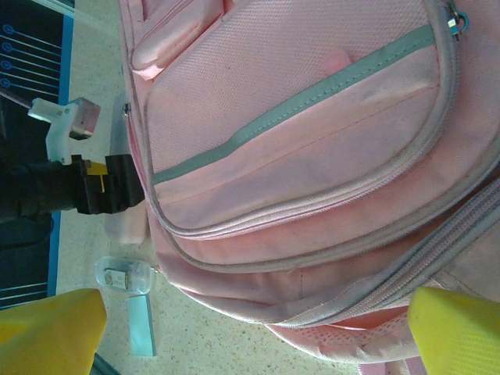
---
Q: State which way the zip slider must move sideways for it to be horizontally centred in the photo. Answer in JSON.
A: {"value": "left"}
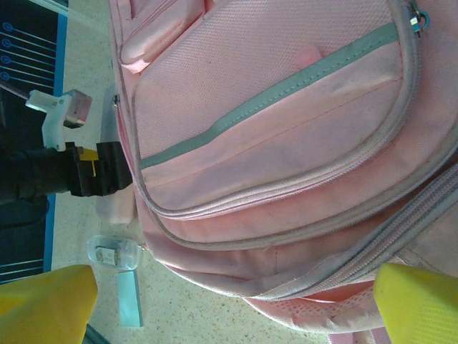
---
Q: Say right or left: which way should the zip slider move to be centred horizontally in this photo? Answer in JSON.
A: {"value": "left"}
